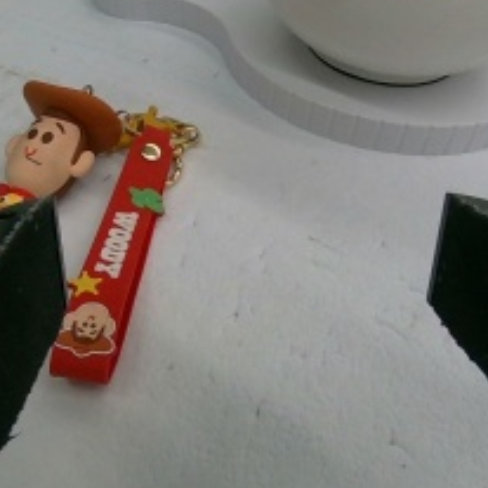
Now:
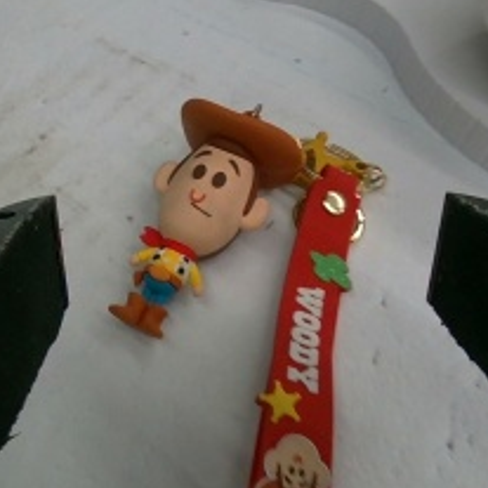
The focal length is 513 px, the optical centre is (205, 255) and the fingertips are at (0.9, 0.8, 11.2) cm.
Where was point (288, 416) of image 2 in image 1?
[90, 292]
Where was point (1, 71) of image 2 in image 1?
out of view
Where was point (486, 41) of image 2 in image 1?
[284, 28]
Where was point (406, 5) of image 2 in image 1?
[231, 10]
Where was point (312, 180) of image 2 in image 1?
[136, 138]
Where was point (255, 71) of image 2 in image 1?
[109, 71]
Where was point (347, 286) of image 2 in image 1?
[160, 211]
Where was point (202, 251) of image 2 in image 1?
[40, 193]
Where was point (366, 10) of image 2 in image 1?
[201, 17]
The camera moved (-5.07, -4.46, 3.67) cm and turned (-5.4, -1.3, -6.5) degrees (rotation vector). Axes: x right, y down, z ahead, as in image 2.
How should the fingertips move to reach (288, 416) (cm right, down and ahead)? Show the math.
In image 1: (90, 292)
Lens distortion: small
Corrected for the turn = (90, 292) rotated by (5.4, 1.3, 6.5) degrees = (102, 231)
Shift in x = 102 - 288 = -186 px
Pixels from centre = 102 - 205 = -103 px
Depth = (focal length * move right - pixels from centre * move ahead) / shift = (513 * (-5.07) - (-103) * 3.67) / (-186) = (-2600.91 - (-378.01)) / (-186) = -2222.9 / (-186) = 12.0 cm
Right of the camera = (x - centre x) * depth / focal length = (288 - 205) * 12.0 / 513 = 1.9 cm
Down from the camera = (y - centre y) * depth / focal length = (416 - 255) * 12.0 / 513 = 3.8 cm
Offset = (right, down, depth) - fingertips = (1.9, 3.8, 12.0) - (0.9, 0.8, 11.2) = (1.0, 3.0, 0.8) cm
Between the fingers? no
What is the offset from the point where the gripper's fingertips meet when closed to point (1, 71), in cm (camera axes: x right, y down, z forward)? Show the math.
In image 1: out of view, so can't triangulate
Estimated depth ~ 19.7 cm
Right of the camera = (x - centre x) * depth / focal length = (1 - 205) * 19.7 / 513 = -7.8 cm
Down from the camera = (y - centre y) * depth / focal length = (71 - 255) * 19.7 / 513 = -7.1 cm
Offset = (right, down, depth) - fingertips = (-7.8, -7.1, 19.7) - (0.9, 0.8, 11.2) = (-8.7, -7.9, 8.5) cm
Between the fingers? no
